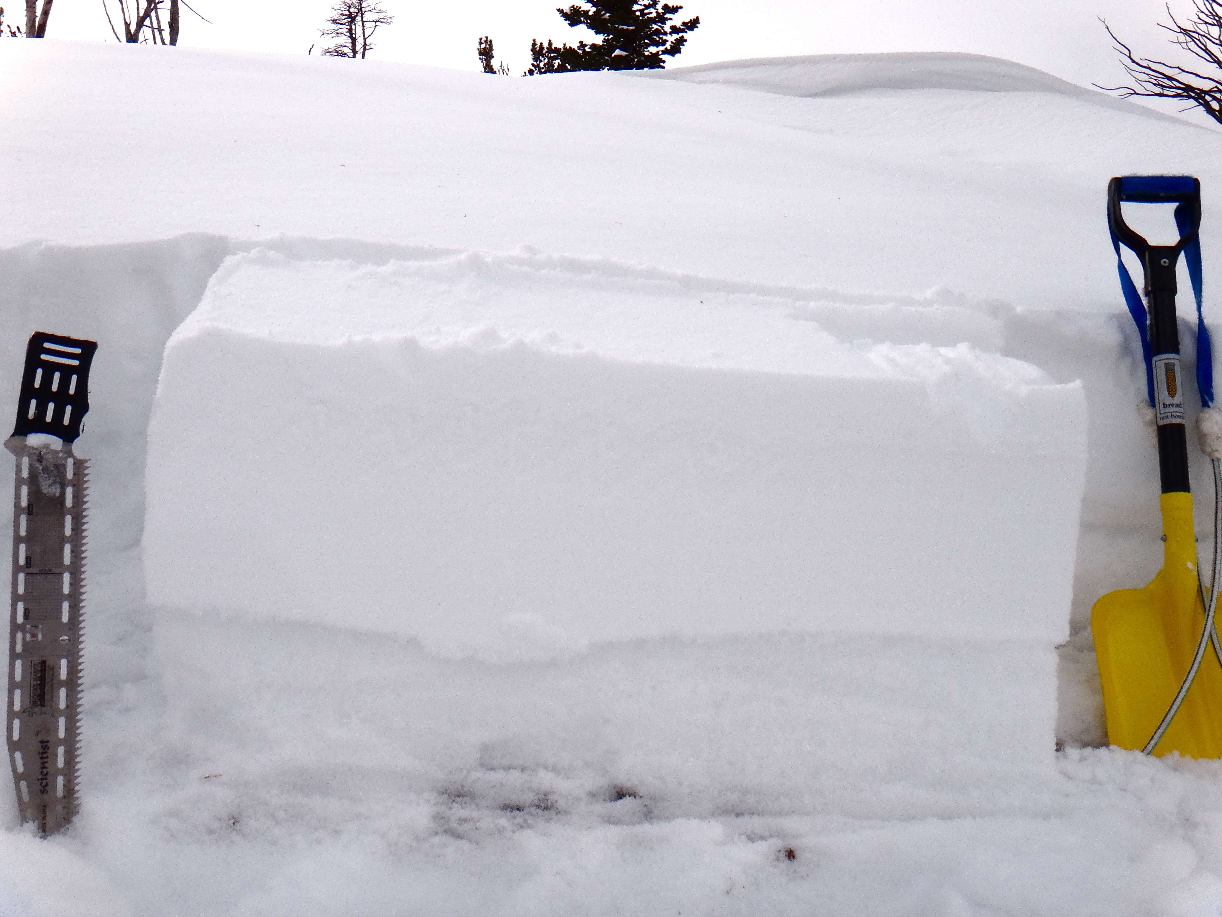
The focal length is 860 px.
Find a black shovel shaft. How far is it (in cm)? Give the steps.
Location: (1161, 307)
Endpoints: (1154, 177), (1173, 493)
Apparent span = sqrt((1173 - 1154)^2 + (493 - 177)^2) = 317 px
Real span: about 37.5 cm
Depth = focal length * real span / apparent span = 860 * 37.5 / 317 = 101.7 cm
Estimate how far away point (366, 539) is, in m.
0.802
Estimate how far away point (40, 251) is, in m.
0.915
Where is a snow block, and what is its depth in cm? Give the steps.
Location: (599, 465)
Endpoints: (152, 428), (1076, 494)
Apparent span = sqrt((1076 - 152)^2 + (494 - 428)^2) = 926 px
Real span: about 88.3 cm
Depth = focal length * real span / apparent span = 860 * 88.3 / 926 = 82.0 cm
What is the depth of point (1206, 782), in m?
0.916
